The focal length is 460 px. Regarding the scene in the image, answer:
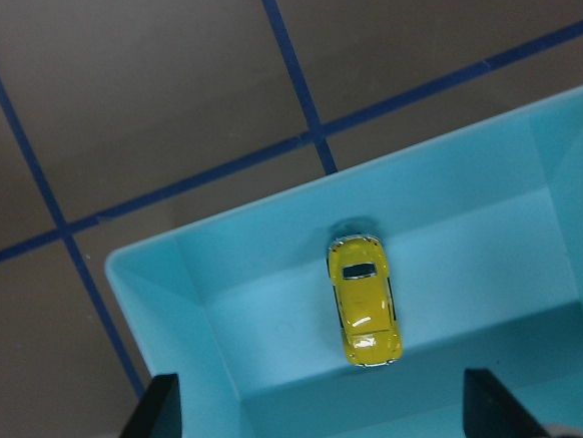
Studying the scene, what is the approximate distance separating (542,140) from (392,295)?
164 mm

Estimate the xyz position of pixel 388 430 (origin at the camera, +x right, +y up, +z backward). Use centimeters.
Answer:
(8.4, -18.4, -40.7)

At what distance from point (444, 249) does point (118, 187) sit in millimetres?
277

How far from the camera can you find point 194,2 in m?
0.360

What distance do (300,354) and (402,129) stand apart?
208mm

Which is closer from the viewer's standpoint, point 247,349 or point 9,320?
point 247,349

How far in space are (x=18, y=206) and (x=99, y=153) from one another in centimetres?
9.4

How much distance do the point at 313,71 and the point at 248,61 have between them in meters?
0.052

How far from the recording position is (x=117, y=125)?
38.7cm

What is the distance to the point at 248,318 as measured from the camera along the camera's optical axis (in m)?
0.403

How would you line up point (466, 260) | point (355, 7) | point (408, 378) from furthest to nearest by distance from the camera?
point (408, 378)
point (466, 260)
point (355, 7)

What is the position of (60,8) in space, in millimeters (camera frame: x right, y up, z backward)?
(-189, 172, -373)

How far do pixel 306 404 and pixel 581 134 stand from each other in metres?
0.303

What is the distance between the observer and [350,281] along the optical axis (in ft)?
1.169

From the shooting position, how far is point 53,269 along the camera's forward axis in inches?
16.55

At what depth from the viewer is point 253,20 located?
1.174 ft

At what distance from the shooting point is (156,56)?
0.372m

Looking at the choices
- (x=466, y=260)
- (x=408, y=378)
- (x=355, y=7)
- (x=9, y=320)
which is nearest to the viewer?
(x=355, y=7)

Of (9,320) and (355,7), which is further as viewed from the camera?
(9,320)

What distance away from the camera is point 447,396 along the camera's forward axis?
0.397 metres

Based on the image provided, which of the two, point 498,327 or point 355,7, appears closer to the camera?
point 355,7

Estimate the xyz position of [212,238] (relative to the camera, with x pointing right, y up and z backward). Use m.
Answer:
(-0.067, -0.016, -0.393)

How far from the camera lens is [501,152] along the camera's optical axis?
351mm
